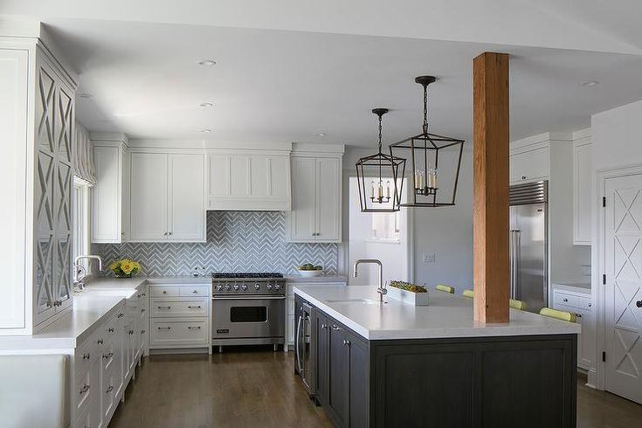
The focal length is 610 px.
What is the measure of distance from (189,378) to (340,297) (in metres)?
1.79

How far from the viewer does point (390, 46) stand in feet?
11.5

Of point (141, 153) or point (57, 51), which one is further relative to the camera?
point (141, 153)

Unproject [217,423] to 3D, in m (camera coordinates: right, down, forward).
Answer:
(-0.75, 1.51, 4.45)

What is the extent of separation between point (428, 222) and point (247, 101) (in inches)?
142

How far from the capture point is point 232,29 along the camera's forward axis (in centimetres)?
321

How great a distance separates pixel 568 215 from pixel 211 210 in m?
4.03

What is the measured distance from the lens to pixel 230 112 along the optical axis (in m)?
5.41

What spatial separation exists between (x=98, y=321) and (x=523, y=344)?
2448 mm

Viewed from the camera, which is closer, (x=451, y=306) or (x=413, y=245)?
(x=451, y=306)

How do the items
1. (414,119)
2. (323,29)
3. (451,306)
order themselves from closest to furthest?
(323,29)
(451,306)
(414,119)

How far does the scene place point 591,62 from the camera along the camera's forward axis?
382cm

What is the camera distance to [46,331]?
3.21 meters

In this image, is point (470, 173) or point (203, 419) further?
point (470, 173)

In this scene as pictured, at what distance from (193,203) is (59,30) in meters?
3.98

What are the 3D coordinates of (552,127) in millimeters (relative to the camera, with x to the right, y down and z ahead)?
(2268, -851, 6020)

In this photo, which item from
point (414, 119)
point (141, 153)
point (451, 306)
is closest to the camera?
point (451, 306)

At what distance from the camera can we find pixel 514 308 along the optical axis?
13.7 ft

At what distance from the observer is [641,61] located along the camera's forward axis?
12.4 feet

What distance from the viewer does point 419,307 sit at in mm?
4301

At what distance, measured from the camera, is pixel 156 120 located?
5820mm

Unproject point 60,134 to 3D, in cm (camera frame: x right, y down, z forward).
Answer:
(-155, -47, 365)

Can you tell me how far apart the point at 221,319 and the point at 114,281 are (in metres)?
1.22
